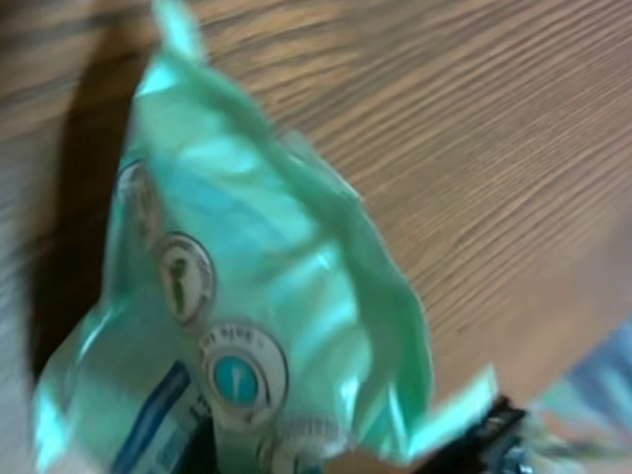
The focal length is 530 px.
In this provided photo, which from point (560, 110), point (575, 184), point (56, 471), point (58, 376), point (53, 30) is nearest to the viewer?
point (53, 30)

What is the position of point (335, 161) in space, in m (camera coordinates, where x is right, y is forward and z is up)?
(0.005, 0.166, 0.023)

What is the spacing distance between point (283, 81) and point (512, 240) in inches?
7.60

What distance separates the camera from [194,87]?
0.366 feet

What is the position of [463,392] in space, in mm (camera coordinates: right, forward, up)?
(96, 362, -103)

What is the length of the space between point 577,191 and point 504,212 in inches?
2.95

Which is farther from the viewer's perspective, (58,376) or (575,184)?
(575,184)

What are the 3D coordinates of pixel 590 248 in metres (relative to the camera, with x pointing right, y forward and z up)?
(0.184, 0.386, -0.008)

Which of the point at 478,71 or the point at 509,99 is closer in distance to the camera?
the point at 478,71

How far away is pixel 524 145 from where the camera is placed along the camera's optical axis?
0.246 m

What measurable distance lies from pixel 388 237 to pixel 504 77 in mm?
72

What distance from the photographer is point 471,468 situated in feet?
1.278

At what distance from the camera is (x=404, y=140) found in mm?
185

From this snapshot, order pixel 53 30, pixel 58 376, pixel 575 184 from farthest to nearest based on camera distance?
1. pixel 575 184
2. pixel 58 376
3. pixel 53 30

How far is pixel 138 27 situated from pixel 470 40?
0.118 meters

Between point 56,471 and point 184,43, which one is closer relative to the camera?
point 184,43

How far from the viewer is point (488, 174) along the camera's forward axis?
0.237 meters

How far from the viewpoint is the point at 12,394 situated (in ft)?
0.407

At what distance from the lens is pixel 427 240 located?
0.230m

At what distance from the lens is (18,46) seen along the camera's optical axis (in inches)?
3.60

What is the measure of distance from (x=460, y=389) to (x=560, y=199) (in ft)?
0.437

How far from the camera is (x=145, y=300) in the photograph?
0.115 m
